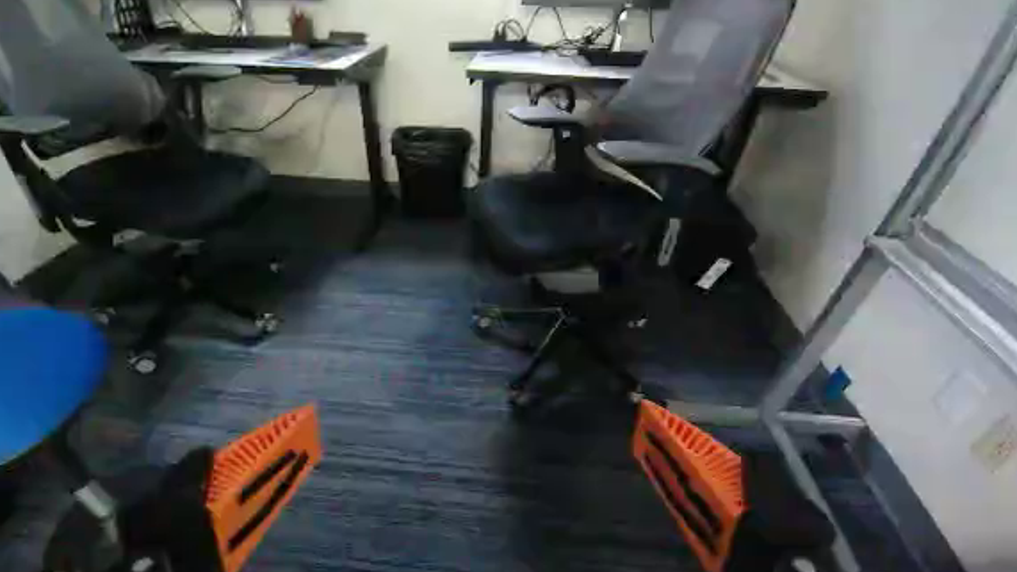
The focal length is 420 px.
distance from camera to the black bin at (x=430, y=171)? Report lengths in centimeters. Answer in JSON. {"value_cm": 207.6}
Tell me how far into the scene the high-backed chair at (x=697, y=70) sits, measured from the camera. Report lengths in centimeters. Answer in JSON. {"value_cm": 93.6}
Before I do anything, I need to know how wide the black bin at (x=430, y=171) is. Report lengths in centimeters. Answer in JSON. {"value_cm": 32.5}
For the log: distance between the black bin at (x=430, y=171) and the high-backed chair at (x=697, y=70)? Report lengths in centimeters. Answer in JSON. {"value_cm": 135.1}
